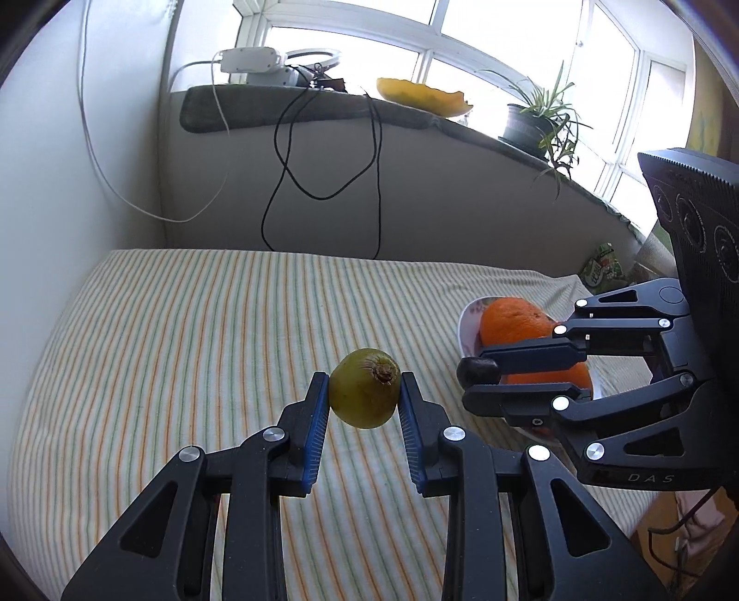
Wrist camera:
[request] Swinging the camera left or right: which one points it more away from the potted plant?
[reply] left
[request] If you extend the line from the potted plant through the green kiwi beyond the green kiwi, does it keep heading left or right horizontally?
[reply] left
